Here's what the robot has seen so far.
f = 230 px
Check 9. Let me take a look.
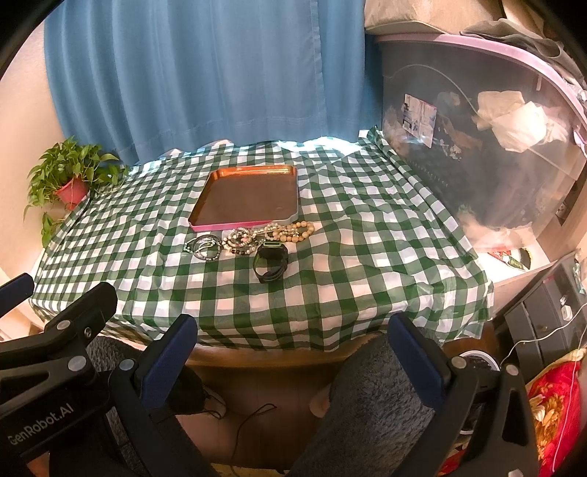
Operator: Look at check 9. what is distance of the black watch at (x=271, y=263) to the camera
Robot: Close to 406mm.
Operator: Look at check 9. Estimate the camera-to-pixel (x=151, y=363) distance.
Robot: The depth is 66mm.
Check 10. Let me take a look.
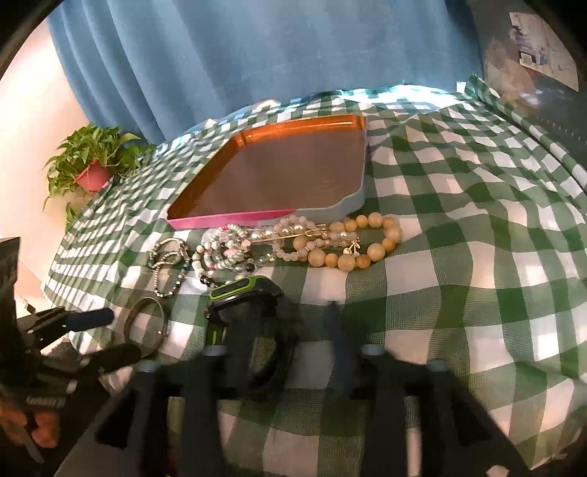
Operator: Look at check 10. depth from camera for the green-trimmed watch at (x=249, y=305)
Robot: 120mm from the camera.
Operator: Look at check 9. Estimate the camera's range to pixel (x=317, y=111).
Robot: It's about 635mm away.
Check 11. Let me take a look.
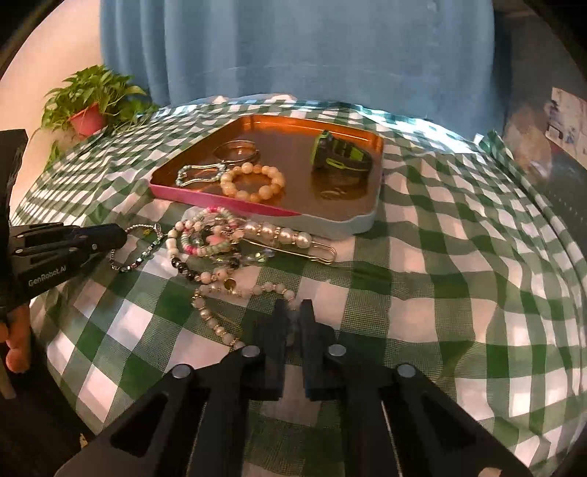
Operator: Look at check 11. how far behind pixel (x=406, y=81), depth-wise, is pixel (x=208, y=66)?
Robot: Approximately 136mm.
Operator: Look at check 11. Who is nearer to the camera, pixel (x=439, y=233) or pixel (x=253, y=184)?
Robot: Pixel (x=439, y=233) is closer to the camera.
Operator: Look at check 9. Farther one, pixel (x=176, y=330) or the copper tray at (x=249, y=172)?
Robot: the copper tray at (x=249, y=172)
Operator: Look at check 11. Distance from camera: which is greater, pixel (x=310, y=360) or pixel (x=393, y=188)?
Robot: Pixel (x=393, y=188), I'd say.
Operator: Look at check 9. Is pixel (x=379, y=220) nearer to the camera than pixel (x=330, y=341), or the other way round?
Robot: Looks like pixel (x=330, y=341).
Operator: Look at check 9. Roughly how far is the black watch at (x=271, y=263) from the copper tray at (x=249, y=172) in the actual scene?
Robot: Around 343mm.
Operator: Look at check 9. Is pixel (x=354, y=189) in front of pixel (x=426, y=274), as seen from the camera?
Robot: No.
